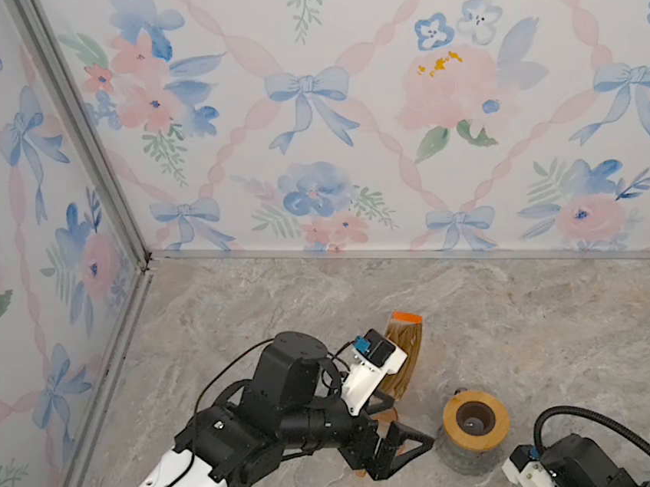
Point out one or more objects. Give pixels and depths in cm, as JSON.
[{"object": "orange coffee filter pack", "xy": [404, 330], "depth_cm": 101.0}, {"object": "grey glass carafe", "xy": [464, 460], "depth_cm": 89.7}, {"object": "wooden ring dripper holder", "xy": [489, 439], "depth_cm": 85.2}, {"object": "orange glass carafe", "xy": [385, 422], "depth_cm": 63.9}]
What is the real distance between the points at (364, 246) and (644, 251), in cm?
63.0
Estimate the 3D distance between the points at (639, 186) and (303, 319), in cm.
72.8
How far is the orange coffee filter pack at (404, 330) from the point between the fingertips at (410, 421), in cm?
30.8
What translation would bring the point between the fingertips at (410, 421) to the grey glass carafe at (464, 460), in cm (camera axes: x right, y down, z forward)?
9.3, 9.4, 17.7
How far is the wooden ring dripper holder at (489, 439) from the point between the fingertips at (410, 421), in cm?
18.8
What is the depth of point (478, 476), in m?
0.916
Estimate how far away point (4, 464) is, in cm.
82.3
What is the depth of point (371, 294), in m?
1.183
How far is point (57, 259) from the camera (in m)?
0.977
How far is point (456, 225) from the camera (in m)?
1.240
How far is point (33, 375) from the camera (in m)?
0.918
